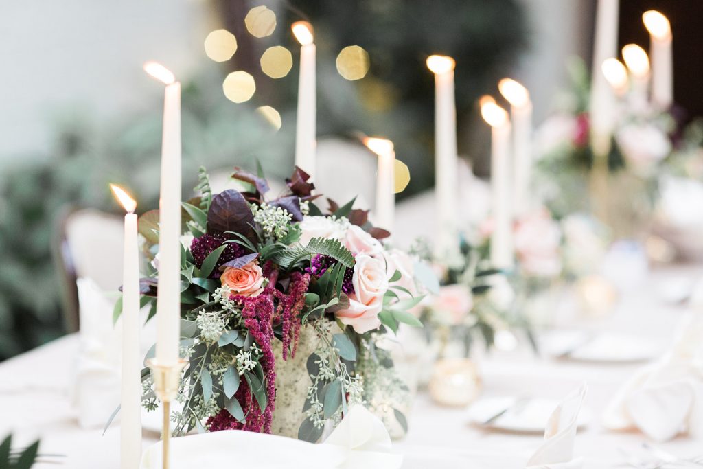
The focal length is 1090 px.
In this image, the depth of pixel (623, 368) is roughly 149.6 centimeters.
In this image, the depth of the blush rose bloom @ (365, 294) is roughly 99.6 centimeters.
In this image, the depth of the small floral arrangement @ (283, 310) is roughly 99.0 centimeters.
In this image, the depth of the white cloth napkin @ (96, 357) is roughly 121.7 centimeters.
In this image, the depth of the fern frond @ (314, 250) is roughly 100.0 centimeters.
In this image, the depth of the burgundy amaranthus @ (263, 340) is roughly 96.6 centimeters.
